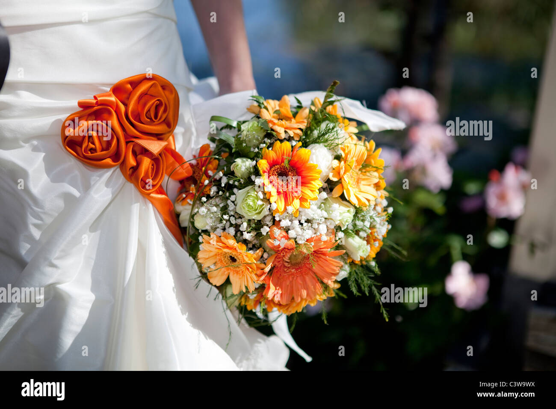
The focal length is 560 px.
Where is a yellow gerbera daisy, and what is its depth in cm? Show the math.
Pixel: (289, 177)
Edge pixels: (276, 141), (301, 207)
Apparent span = sqrt((301 - 276)^2 + (207 - 141)^2) = 71 px
Real span: about 8.0 cm
Depth = focal length * real span / apparent span = 560 * 8.0 / 71 = 63.1 cm
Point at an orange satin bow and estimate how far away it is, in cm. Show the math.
Pixel: (133, 138)
Edge pixels: (103, 93), (181, 243)
Apparent span = sqrt((181 - 103)^2 + (243 - 93)^2) = 169 px
Real span: about 19.6 cm
Depth = focal length * real span / apparent span = 560 * 19.6 / 169 = 64.9 cm
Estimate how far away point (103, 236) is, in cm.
63.5
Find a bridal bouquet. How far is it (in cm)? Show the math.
Pixel: (286, 206)
Edge pixels: (246, 313), (335, 81)
Apparent span = sqrt((335 - 246)^2 + (313 - 81)^2) = 248 px
Real span: about 28.9 cm
Depth = focal length * real span / apparent span = 560 * 28.9 / 248 = 65.3 cm
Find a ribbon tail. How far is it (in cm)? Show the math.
Pixel: (166, 212)
Edge pixels: (155, 191), (183, 244)
Apparent span = sqrt((183 - 155)^2 + (244 - 191)^2) = 60 px
Real span: about 7.3 cm
Depth = focal length * real span / apparent span = 560 * 7.3 / 60 = 68.1 cm
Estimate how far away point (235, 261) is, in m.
0.64
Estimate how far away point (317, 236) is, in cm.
62.7
